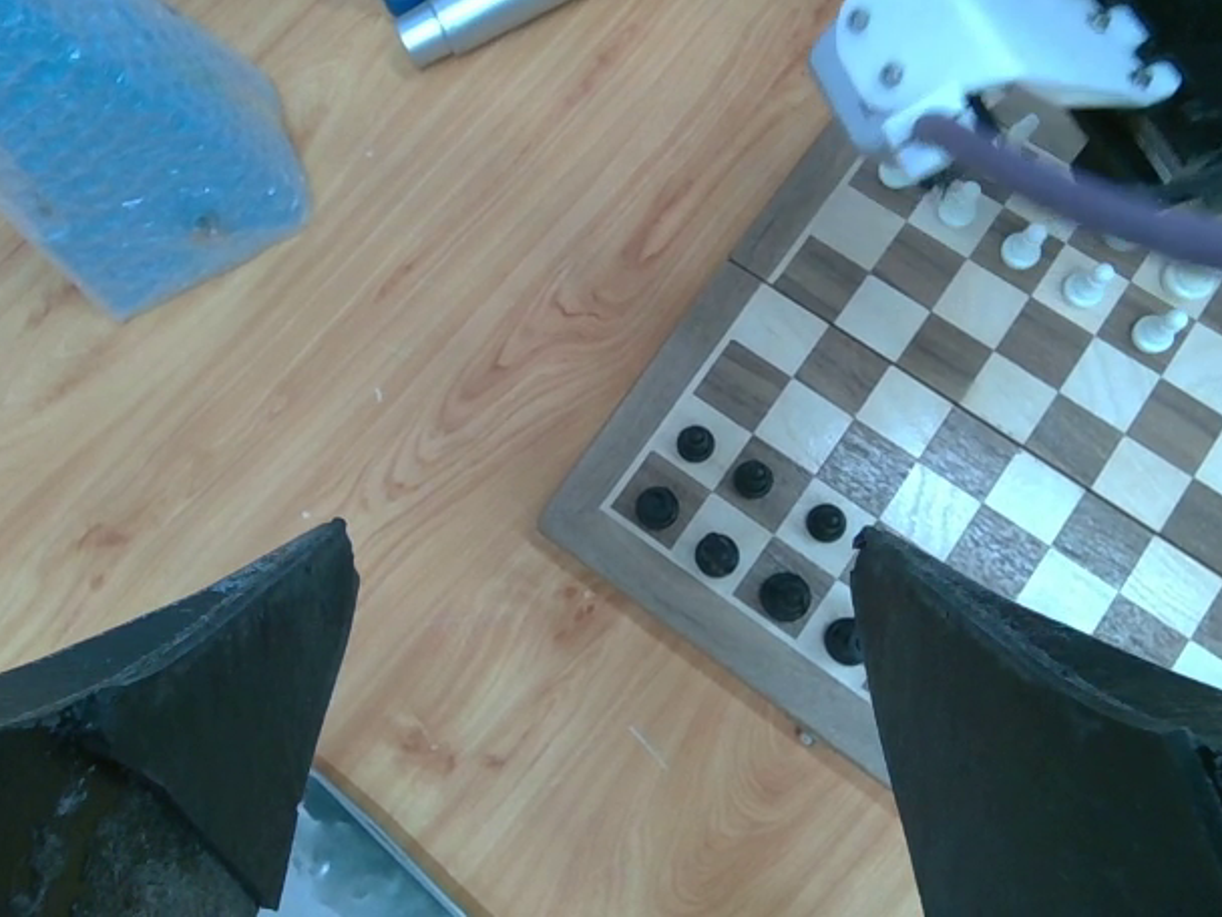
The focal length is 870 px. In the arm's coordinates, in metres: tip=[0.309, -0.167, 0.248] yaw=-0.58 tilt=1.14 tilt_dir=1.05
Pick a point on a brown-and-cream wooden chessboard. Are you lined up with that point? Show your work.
Brown-and-cream wooden chessboard: at (1188, 493)
Spot straight below the gripper: (665, 612)
Error right in the image ≈ 0.211 m
Error up in the image ≈ 0.047 m
Image right, in the arm's axes = (cos(yaw), sin(yaw)) = (cos(-0.58), sin(-0.58)) = (0.836, -0.548)
Image up, in the arm's axes = (-sin(yaw), cos(yaw)) = (0.548, 0.836)
Move = error right × image right + error up × image up = 0.211 × (0.836, -0.548) + 0.047 × (0.548, 0.836) = (0.202, -0.076) m
Goal = tip + move = (0.309, -0.167) + (0.202, -0.076) = (0.511, -0.243) m
Distance to move = √(0.202² + (-0.076)²) = 0.216 m
Lined up (within 0.02 m)? 0.216 ≥ 0.02, so no
